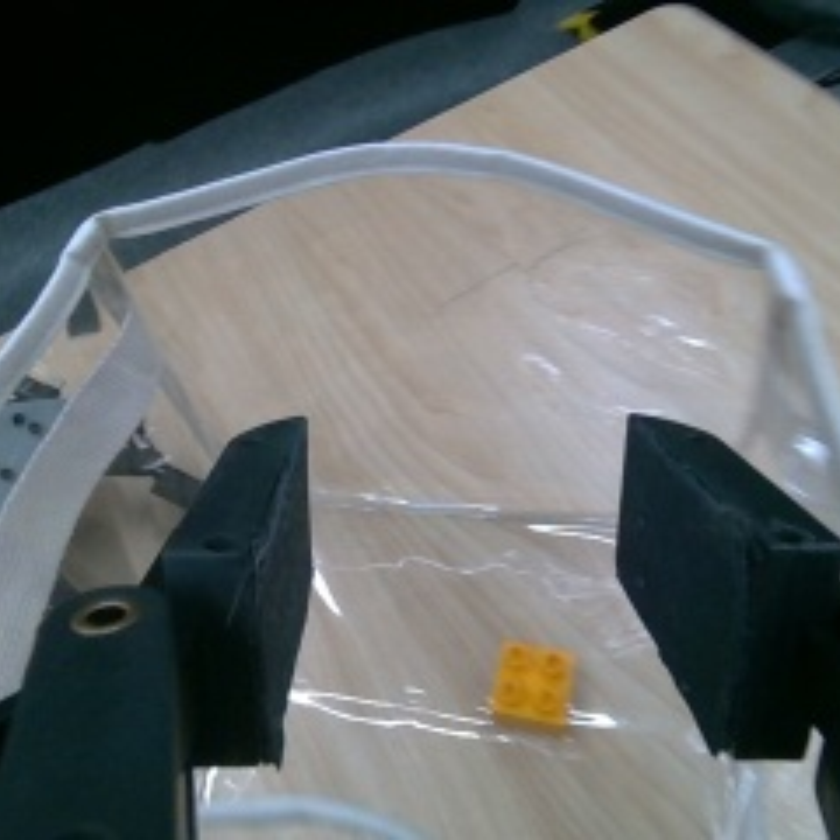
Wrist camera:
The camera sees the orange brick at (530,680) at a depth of 32.2 cm.
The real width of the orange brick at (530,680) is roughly 3.2 cm.
